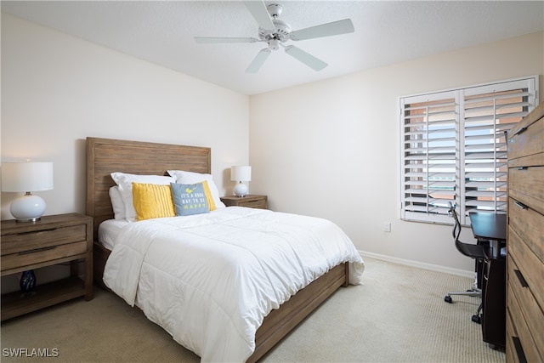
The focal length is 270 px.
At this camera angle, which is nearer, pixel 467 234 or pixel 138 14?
pixel 138 14

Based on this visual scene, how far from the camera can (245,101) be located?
193 inches

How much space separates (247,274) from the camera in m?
1.58

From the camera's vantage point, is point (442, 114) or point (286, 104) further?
point (286, 104)

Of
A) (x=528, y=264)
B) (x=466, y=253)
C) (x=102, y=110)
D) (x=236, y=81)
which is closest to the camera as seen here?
(x=528, y=264)

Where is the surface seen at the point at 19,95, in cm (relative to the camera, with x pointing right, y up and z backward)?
(-235, 80, -247)

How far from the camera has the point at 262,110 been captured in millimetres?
4781

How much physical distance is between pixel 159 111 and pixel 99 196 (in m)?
1.33

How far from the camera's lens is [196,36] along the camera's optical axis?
2.76 metres

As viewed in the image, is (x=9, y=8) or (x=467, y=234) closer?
(x=9, y=8)

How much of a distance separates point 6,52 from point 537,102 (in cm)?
503

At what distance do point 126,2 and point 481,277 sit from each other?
12.8ft

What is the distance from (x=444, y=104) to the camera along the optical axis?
10.2 feet

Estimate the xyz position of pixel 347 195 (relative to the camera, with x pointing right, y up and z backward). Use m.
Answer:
(1.09, -0.20, -3.85)

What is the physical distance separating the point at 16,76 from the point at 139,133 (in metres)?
1.20

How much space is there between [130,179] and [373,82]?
10.8 ft

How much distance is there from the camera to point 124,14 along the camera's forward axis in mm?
2396

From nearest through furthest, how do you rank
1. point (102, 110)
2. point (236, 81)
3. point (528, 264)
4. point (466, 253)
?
1. point (528, 264)
2. point (466, 253)
3. point (102, 110)
4. point (236, 81)

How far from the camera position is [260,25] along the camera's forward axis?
7.02ft

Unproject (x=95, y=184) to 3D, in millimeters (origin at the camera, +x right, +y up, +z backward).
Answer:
(-1929, -37, -2900)

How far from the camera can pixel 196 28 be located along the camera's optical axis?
2604 mm

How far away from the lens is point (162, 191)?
9.53 ft

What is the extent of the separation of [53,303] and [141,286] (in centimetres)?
96
